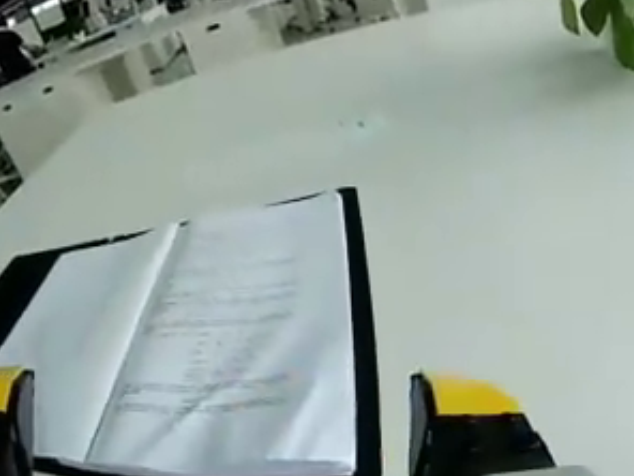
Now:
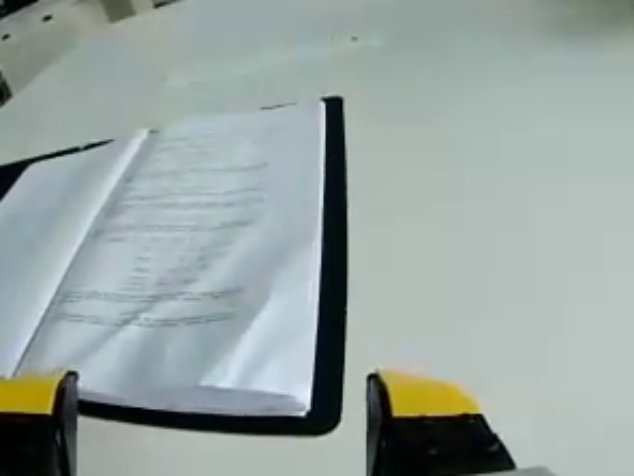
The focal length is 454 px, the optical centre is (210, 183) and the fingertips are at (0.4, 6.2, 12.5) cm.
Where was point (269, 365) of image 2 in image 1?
[321, 438]
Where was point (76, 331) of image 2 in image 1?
[142, 419]
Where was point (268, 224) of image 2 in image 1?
[305, 314]
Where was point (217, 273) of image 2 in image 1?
[265, 361]
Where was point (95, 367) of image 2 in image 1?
[165, 450]
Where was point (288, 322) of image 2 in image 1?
[333, 400]
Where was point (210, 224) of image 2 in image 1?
[253, 317]
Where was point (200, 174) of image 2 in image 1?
[236, 270]
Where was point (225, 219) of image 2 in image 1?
[266, 312]
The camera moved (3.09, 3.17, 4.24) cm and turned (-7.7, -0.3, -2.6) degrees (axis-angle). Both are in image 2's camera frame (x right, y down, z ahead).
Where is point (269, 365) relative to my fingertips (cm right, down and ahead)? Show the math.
In image 1: (321, 438)
Lens distortion: too large to triangulate
Depth ~ 20.1 cm
Right of the camera ~ 2.8 cm
Down from the camera ~ 8.6 cm
Offset = (right, down, depth) - fingertips = (2.8, 8.6, 20.1) - (0.4, 6.2, 12.5) = (2.4, 2.4, 7.6) cm
Is that point where the fingertips would close? no
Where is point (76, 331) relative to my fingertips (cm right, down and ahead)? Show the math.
In image 1: (142, 419)
Lens distortion: large, but it has little effect on this depth
Corrected for the turn = (142, 419) rotated by (7.7, 0.3, 2.6) degrees = (140, 343)
Shift in x = 140 - 76 = 64 px
Pixels from centre = 140 - 210 = -70 px
Depth = (focal length * move right - pixels from centre * move ahead) / shift = (454 * 3.09 - (-70) * 4.24) / 64 = (1402.86 - (-296.8)) / 64 = 1699.66 / 64 = 26.6 cm
Right of the camera ~ -8.5 cm
Down from the camera ~ 9.3 cm
Offset = (right, down, depth) - fingertips = (-8.5, 9.3, 26.6) - (0.4, 6.2, 12.5) = (-8.9, 3.1, 14.1) cm
Is that point where the fingertips would close? no
